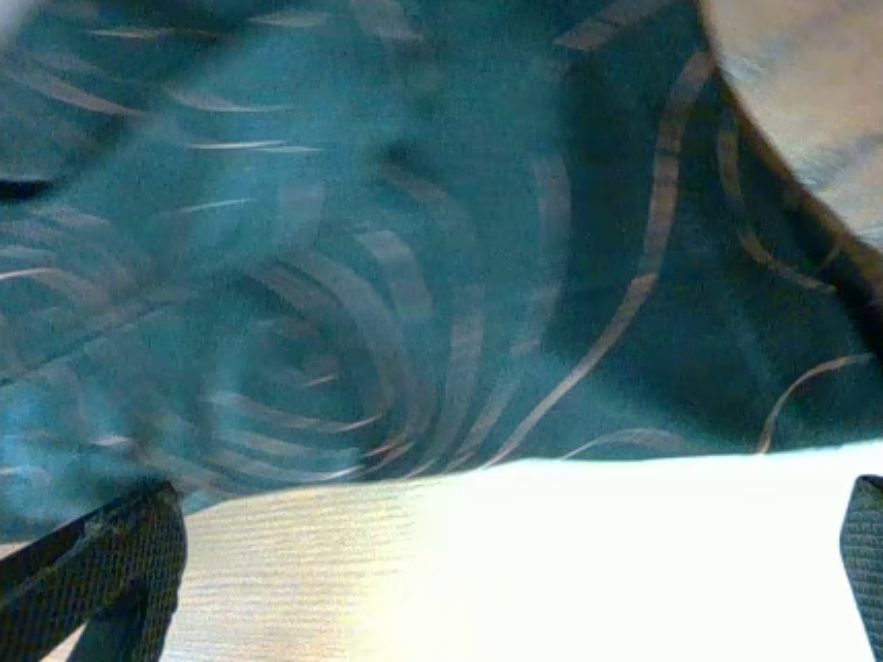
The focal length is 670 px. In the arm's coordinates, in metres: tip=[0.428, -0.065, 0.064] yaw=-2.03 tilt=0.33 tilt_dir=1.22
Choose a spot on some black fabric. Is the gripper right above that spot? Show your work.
Black fabric: at (345, 217)
Where the gripper would land: (605, 316)
Error right in the picture ≈ -0.068 m
Error up in the picture ≈ 0.013 m
Picture right, in the arm's axes = (cos(yaw), sin(yaw)) = (cos(-2.03), sin(-2.03)) = (-0.443, -0.896)
Picture up, in the arm's axes = (-sin(yaw), cos(yaw)) = (0.896, -0.443)
Move = error right · picture right + error up · picture up = -0.068 · (-0.443, -0.896) + 0.013 · (0.896, -0.443) = (0.042, 0.055) m
Target = tip + move = (0.428, -0.065) + (0.042, 0.055) = (0.470, -0.010) m
Length of the move = √(0.042² + 0.055²) = 0.069 m
Lined up (within 0.02 m)? 0.069 ≥ 0.02, so no
